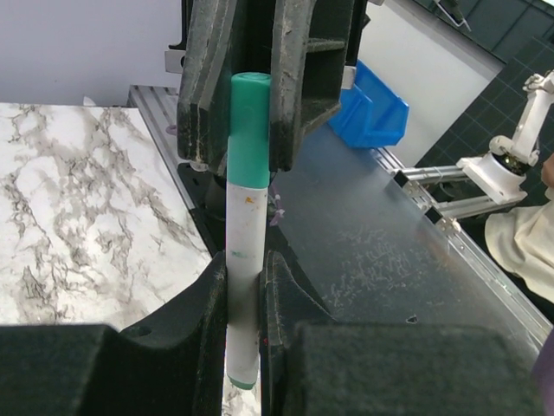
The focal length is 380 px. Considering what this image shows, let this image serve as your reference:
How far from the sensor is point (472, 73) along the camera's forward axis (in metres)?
2.060

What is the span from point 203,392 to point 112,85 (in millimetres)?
689

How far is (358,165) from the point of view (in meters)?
0.829

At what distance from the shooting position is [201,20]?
3.65 inches

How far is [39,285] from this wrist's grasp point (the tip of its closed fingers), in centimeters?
33.1

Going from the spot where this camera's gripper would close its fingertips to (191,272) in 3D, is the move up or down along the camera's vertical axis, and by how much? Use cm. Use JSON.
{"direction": "down", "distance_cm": 6.1}

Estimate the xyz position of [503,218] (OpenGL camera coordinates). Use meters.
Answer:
(0.600, -0.029, -1.007)

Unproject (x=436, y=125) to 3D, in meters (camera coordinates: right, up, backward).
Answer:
(0.932, 0.482, -2.217)

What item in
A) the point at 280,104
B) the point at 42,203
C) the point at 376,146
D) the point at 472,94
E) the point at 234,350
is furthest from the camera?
the point at 472,94

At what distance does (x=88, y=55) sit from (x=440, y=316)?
70.1 centimetres

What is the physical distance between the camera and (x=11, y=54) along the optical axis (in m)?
0.533

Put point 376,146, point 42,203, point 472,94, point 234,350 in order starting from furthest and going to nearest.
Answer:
point 472,94 > point 376,146 > point 42,203 > point 234,350

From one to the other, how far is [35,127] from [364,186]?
59.0 cm

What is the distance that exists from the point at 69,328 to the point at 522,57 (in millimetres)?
2258

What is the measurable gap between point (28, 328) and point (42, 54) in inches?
26.21

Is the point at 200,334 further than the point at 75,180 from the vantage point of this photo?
No

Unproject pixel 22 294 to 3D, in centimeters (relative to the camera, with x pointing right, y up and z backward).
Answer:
(-25.5, -8.7, -36.4)

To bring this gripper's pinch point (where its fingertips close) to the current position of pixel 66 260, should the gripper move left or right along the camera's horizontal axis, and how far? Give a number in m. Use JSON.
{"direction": "left", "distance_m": 0.223}

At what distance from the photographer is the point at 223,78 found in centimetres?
9.0

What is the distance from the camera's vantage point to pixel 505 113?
6.118ft

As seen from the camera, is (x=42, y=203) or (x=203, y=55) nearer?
(x=203, y=55)

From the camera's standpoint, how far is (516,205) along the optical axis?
1.054 meters

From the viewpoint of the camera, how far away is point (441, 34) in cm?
216.5

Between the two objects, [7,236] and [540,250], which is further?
[540,250]

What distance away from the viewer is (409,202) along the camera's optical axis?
810mm

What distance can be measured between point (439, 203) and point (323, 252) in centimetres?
42.2

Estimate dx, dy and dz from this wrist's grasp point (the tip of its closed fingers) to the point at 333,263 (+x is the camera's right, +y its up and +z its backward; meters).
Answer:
(0.099, -0.066, -0.432)
